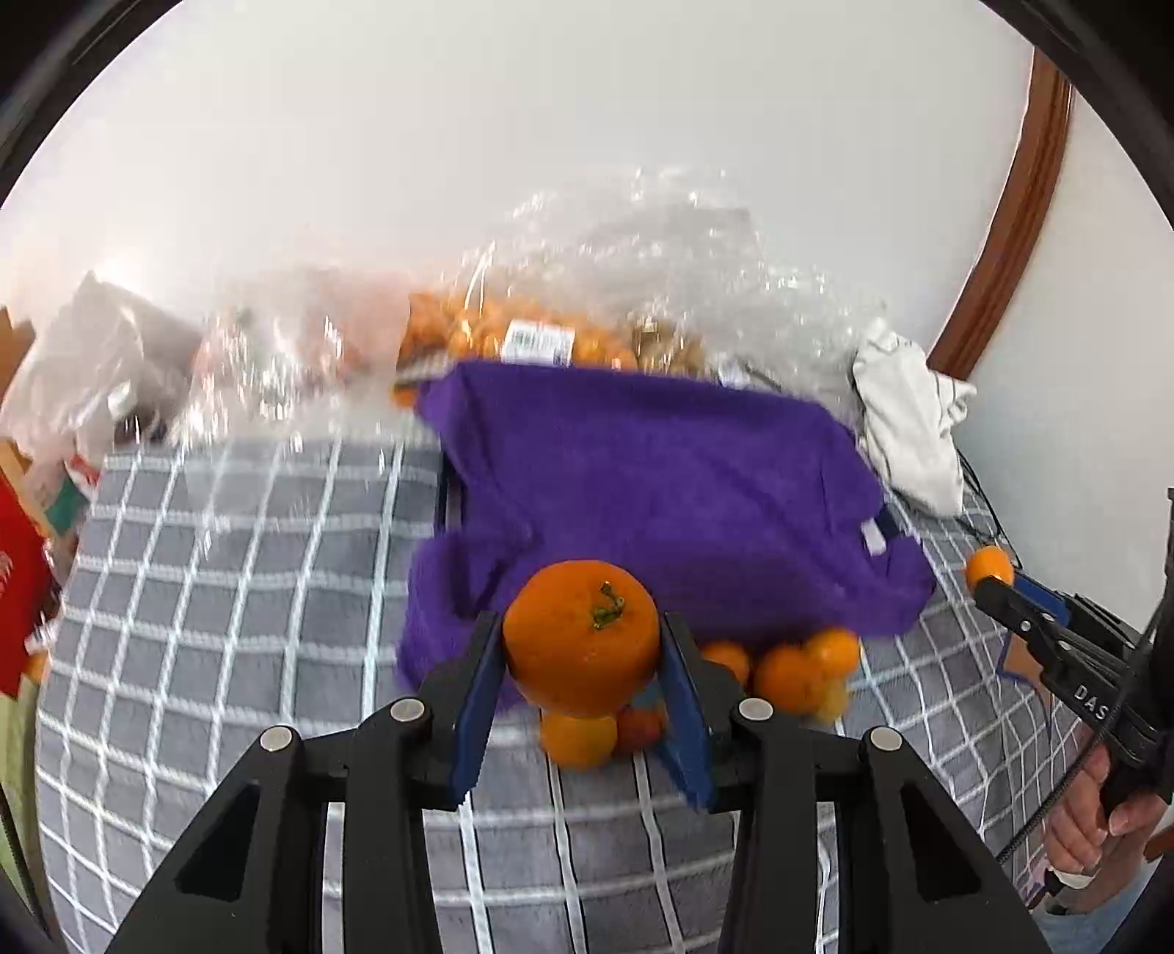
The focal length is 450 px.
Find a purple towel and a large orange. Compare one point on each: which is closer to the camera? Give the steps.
Purple towel: pixel (735, 501), depth ≈ 31.2 cm
Large orange: pixel (580, 630), depth ≈ 10.3 cm
Comparison: 10.3 < 31.2
Closer: large orange
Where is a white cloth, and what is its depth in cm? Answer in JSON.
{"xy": [915, 405], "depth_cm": 35.2}
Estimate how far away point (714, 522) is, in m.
0.295
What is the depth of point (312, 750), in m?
0.064
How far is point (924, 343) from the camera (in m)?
0.527
